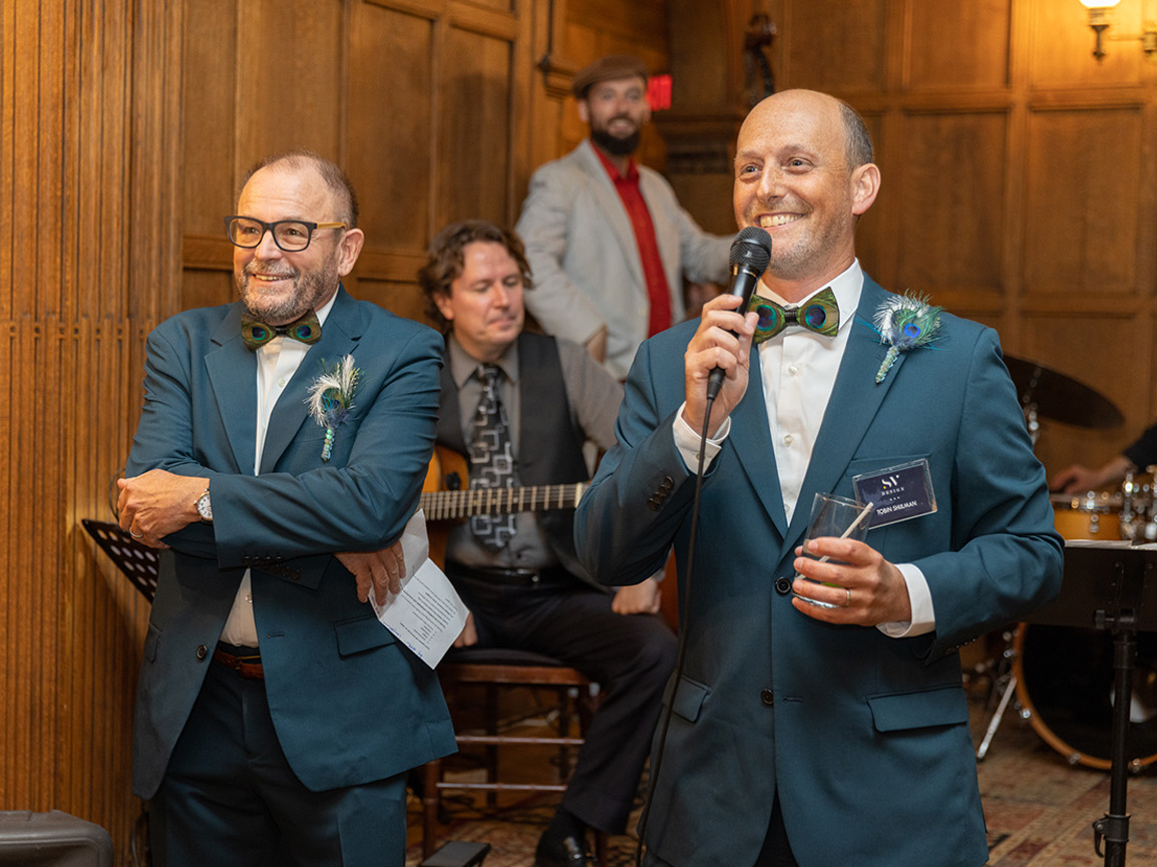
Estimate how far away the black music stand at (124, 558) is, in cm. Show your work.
Opposite edges: (82, 519), (153, 599)
Actual size ≈ 24.2 cm
Size in pixels = √((153 − 82)² + (599 − 519)²) = 107 px
Focal length ≈ 1420 px
Distance = focal length × actual size / size in pixels = 1420 × 24.2 / 107 = 321.2 cm
